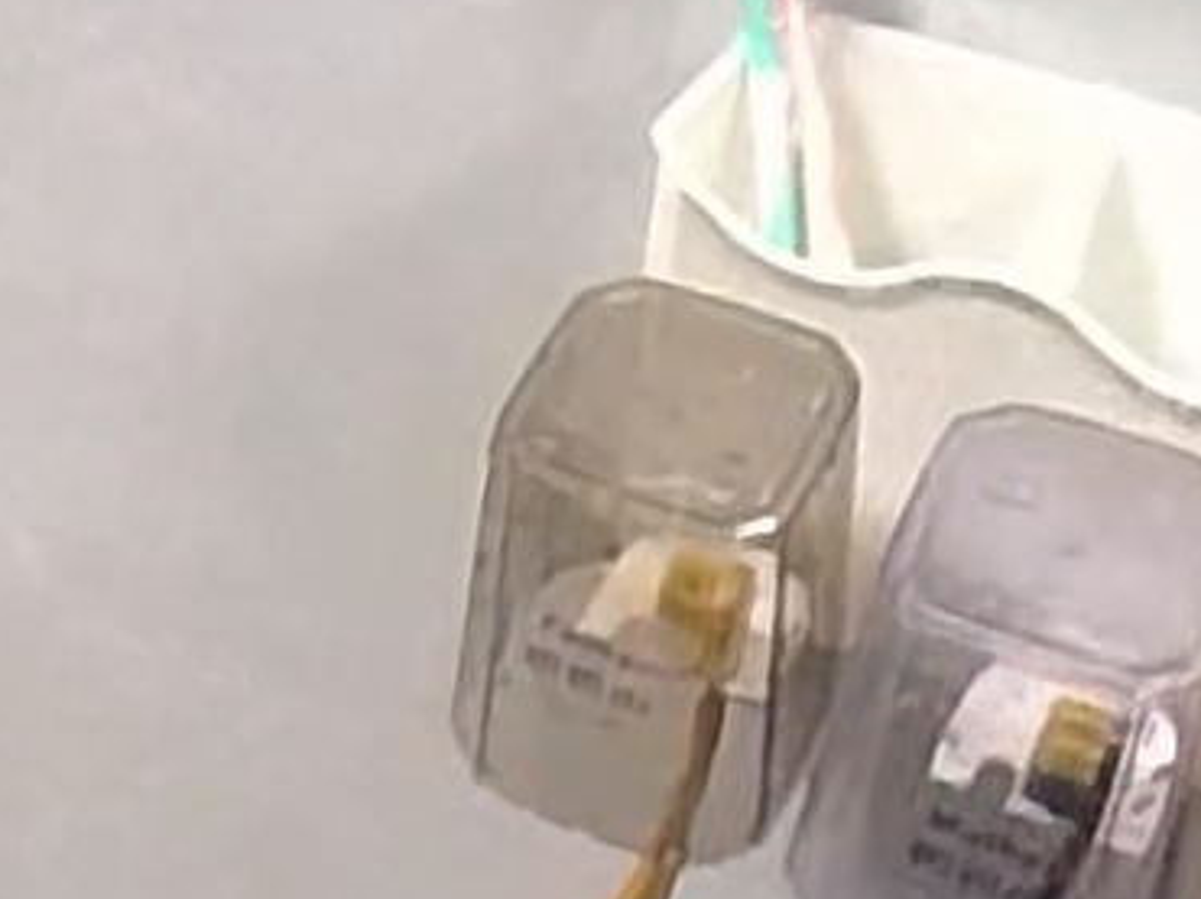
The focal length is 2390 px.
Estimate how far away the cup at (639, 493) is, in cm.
45.4
